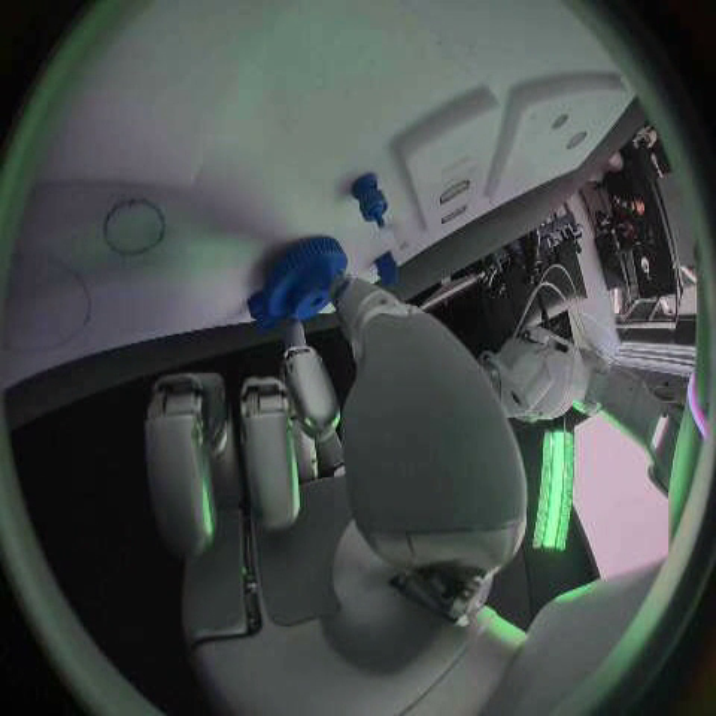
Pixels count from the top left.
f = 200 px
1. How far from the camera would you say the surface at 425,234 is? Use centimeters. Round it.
18cm
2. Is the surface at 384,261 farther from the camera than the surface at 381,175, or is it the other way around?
the surface at 384,261
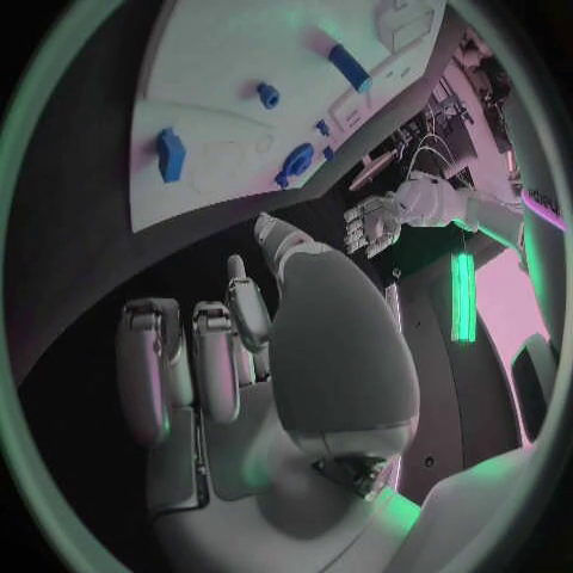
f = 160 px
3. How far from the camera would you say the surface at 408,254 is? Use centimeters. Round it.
220cm
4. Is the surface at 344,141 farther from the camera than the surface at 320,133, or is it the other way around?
the surface at 344,141
